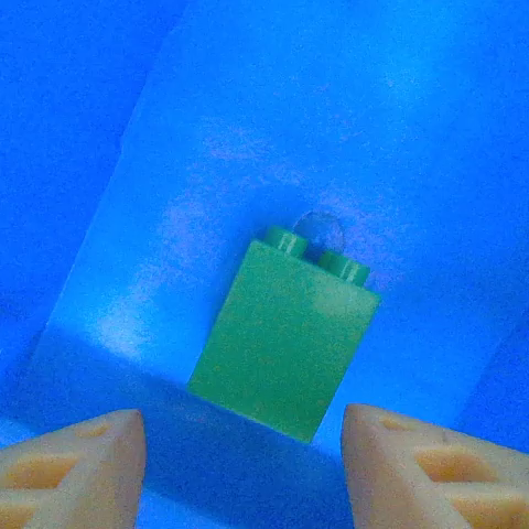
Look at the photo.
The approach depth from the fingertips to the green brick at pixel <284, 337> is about 15mm.
